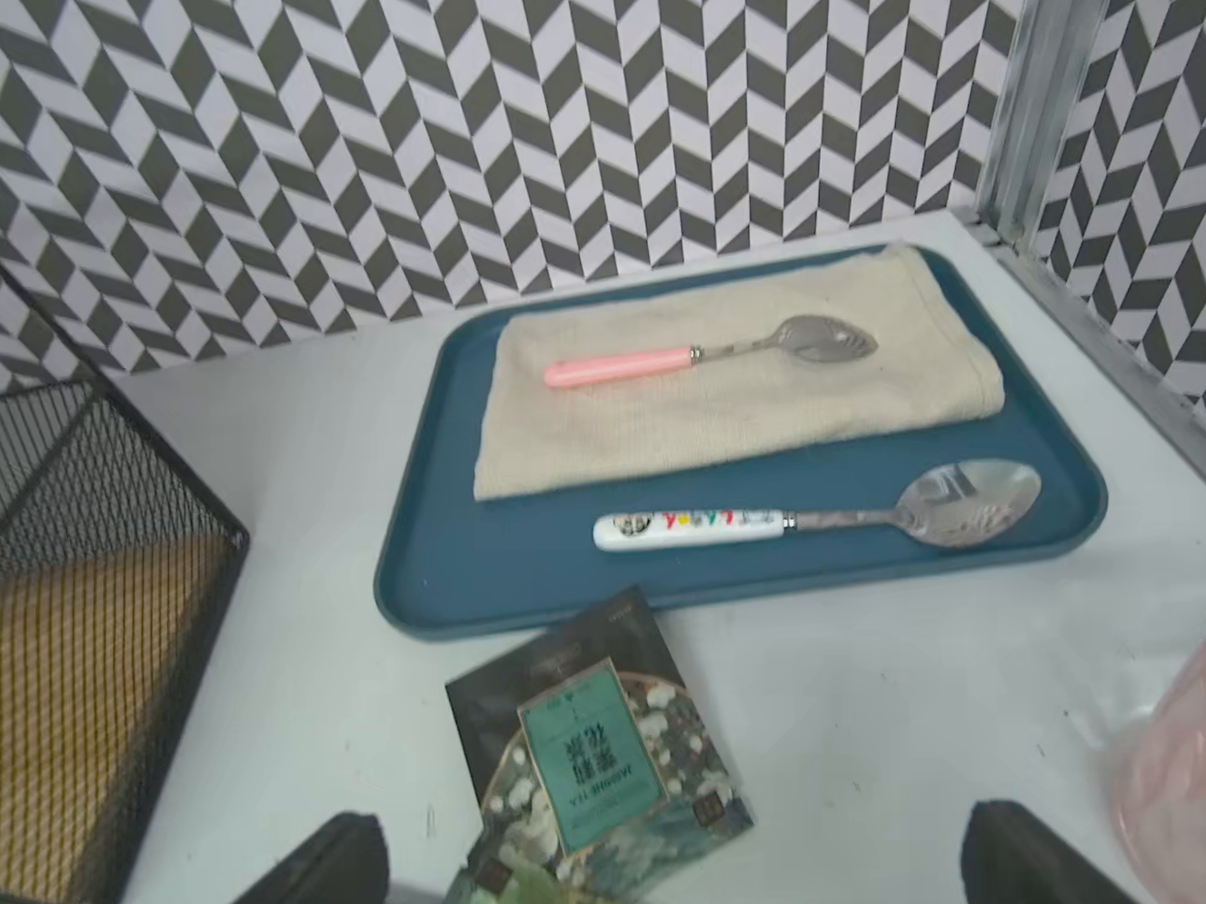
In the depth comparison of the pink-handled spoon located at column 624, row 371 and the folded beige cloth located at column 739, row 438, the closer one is the folded beige cloth.
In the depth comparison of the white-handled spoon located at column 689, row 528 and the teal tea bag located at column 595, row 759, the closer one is the teal tea bag.
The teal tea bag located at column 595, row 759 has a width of 0.081 m.
